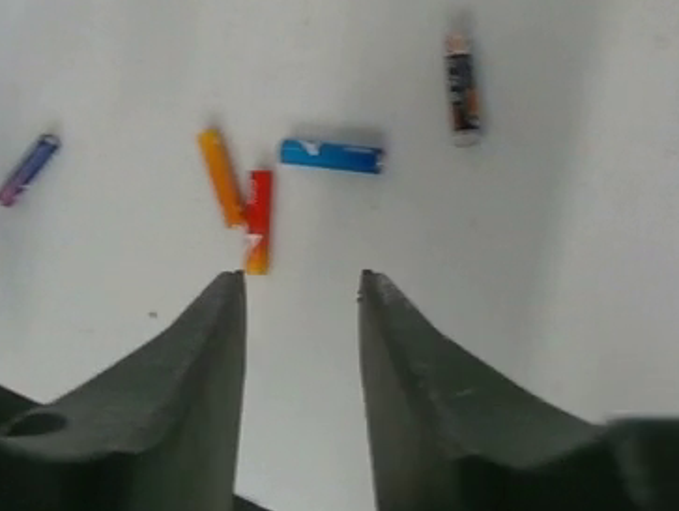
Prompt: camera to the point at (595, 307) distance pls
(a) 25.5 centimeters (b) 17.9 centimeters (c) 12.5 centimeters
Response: a

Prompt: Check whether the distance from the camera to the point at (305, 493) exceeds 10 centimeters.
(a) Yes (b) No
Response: a

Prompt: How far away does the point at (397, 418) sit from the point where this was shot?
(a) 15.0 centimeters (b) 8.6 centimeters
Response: b

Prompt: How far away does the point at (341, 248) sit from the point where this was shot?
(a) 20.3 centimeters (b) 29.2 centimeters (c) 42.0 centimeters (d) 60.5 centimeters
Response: b

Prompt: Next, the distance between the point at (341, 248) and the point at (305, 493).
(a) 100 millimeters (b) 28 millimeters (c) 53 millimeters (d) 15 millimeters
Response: a

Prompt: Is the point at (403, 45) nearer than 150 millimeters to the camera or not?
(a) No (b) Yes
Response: a

